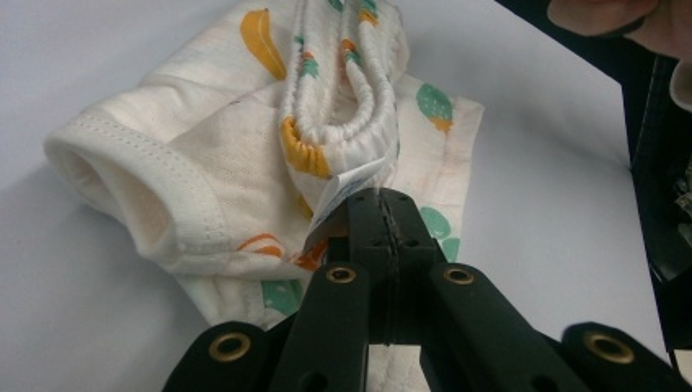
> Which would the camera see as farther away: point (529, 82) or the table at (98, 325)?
point (529, 82)
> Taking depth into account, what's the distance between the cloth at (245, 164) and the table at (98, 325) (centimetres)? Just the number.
5.6
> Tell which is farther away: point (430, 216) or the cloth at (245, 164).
point (430, 216)
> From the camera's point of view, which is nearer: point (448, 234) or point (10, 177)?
point (10, 177)
